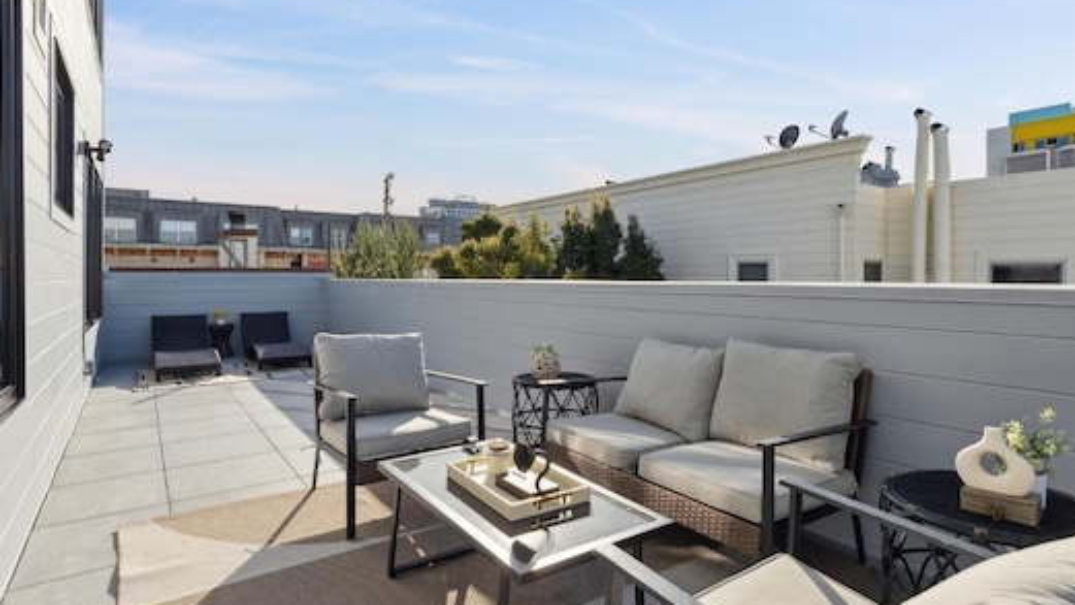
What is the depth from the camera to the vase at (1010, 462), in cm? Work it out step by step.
Edge pixels: (983, 430), (1033, 490)
True size across the line of sight: about 25.1 cm
Apparent size = sqrt((1033 - 983)^2 + (490 - 430)^2) = 78 px
Focal length: about 610 px
Depth = focal length * true size / apparent size = 610 * 25.1 / 78 = 196.3 cm
